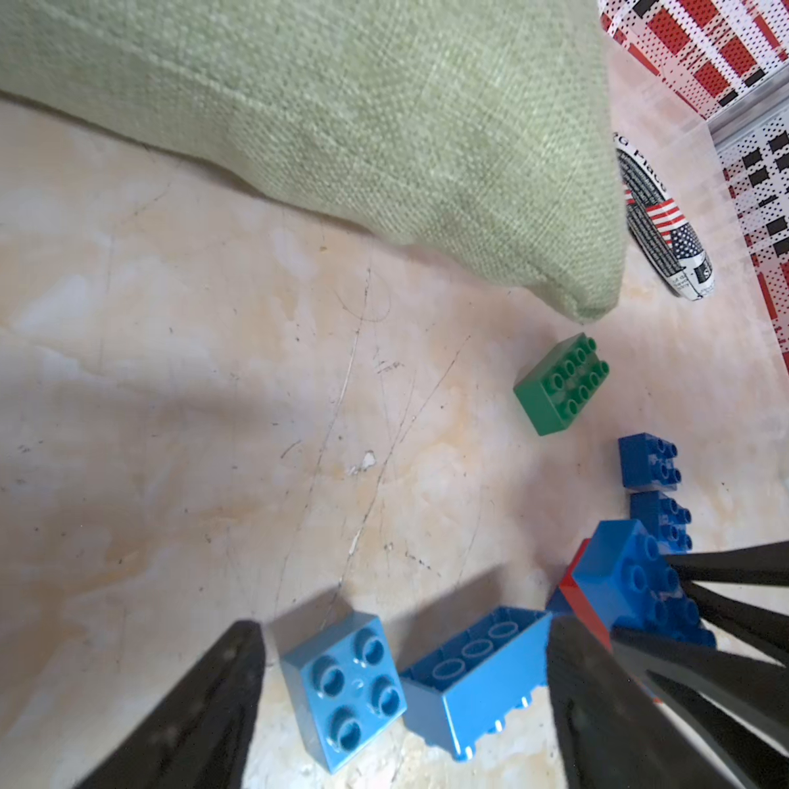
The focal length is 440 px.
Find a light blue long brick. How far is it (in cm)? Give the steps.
Location: (476, 675)
Opposite edges: (417, 733), (547, 611)
Size in the image = √((547 − 417)² + (733 − 611)²) = 178 px
Real size ≈ 6.8 cm
Distance = focal length × real size ÷ size in the image = 440 × 6.8 ÷ 178 = 16.8 cm
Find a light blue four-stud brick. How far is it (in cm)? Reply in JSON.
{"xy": [346, 690], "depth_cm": 14.1}
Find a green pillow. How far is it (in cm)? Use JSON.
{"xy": [243, 101], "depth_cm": 10.8}
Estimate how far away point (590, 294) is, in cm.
15.6
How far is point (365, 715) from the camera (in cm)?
14.3
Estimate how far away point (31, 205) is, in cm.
14.7
